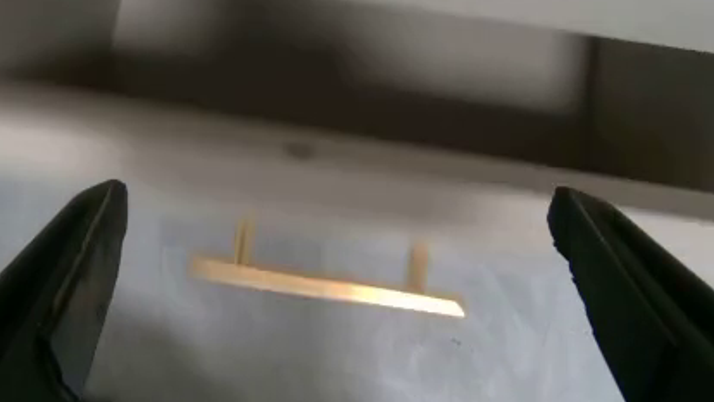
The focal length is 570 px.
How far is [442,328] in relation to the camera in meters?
0.739

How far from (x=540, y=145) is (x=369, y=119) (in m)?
0.115

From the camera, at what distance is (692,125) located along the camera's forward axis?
0.283m

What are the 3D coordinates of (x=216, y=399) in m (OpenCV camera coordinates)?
(-0.183, 0.258, 0.716)

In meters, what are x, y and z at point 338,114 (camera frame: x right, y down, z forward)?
(-0.013, -0.058, 0.385)

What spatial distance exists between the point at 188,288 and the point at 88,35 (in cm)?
44.3

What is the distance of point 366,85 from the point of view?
0.387 meters

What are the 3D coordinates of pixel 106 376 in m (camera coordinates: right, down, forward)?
(-0.323, 0.227, 0.694)

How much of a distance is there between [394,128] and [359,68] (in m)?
0.047

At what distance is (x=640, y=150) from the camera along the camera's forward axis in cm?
32.4

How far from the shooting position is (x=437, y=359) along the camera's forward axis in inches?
29.02

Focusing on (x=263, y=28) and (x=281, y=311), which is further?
(x=281, y=311)

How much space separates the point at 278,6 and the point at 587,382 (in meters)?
0.630

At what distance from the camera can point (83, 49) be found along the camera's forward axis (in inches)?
12.53

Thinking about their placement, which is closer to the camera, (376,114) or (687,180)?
(687,180)

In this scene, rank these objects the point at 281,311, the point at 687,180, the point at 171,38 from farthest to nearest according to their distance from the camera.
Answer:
the point at 281,311, the point at 171,38, the point at 687,180

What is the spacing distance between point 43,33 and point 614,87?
1.057ft

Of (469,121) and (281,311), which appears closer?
(469,121)

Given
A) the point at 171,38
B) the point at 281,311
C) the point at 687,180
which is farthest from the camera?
the point at 281,311

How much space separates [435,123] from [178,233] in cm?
44.9

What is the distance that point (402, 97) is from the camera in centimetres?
38.8

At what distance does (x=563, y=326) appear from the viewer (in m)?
0.753

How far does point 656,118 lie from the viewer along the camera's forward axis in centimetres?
31.1
